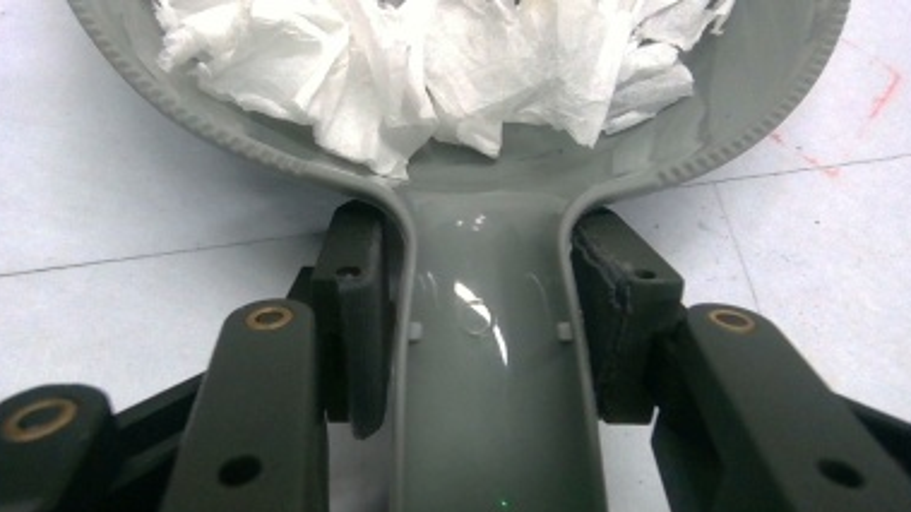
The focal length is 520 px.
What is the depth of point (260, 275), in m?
0.114
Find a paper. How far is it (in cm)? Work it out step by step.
Position in the image: (433, 58)
Edges: (203, 90), (691, 90)
Size in pixels = 691 − 203 = 488 px
Actual size ≈ 9.6 cm
Depth = focal length × actual size / size in pixels = 520 × 9.6 / 488 = 10.2 cm
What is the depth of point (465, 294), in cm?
8.7
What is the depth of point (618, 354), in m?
0.076
